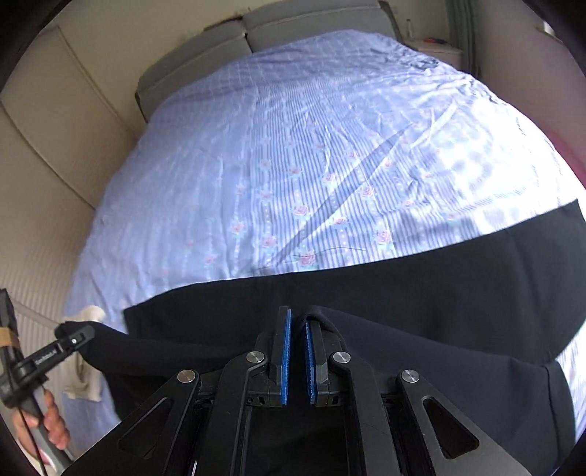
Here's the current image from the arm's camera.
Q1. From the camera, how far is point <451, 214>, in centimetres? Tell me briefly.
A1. Looking through the camera, point <451, 214> is about 25.0 cm away.

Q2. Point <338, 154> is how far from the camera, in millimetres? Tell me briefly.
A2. Along the camera's viewing axis, point <338, 154> is 362 mm out.

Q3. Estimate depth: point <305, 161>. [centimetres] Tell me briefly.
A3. From the lens, point <305, 161> is about 37.6 cm away.

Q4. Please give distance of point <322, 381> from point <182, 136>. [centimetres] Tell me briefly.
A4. distance from point <322, 381> to point <182, 136> is roughly 85.3 cm

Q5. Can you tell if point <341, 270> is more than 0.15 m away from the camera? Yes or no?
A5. yes

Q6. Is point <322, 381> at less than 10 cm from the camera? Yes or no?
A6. yes

